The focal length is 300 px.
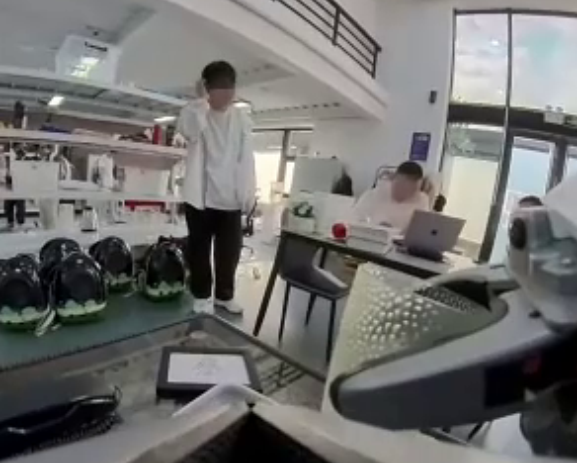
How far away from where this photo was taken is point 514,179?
3831 millimetres

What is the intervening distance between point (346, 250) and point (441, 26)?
4844 mm

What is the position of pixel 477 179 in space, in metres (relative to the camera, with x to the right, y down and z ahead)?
(2.787, -0.799, 4.124)

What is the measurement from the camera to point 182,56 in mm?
3475

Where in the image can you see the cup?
(404,313)

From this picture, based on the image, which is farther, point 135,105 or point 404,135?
point 404,135

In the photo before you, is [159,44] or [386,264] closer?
[386,264]

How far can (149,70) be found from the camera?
3.817 m

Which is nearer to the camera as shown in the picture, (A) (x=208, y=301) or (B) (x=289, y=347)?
(B) (x=289, y=347)

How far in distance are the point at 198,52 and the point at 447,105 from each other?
3.601 metres

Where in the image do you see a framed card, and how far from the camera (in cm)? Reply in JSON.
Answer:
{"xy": [208, 369], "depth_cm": 41.8}

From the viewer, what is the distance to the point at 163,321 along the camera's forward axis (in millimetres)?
1695

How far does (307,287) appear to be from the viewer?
1640 mm

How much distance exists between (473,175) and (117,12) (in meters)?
4.946

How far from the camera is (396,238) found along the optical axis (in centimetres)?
156.3

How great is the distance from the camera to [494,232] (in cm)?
395.1

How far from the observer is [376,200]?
6.459 ft

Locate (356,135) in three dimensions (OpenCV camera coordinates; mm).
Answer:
(1163, -1621, 4978)

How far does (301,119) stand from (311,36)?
8.047 ft
